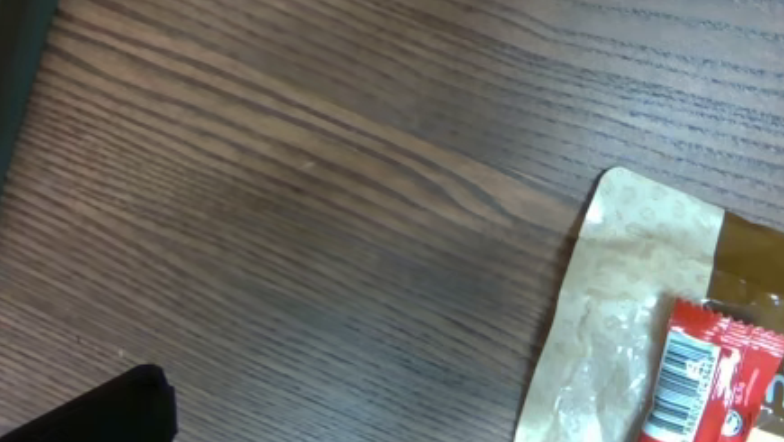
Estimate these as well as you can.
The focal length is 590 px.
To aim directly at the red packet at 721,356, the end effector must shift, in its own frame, down.
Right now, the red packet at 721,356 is 11 centimeters from the gripper tips.
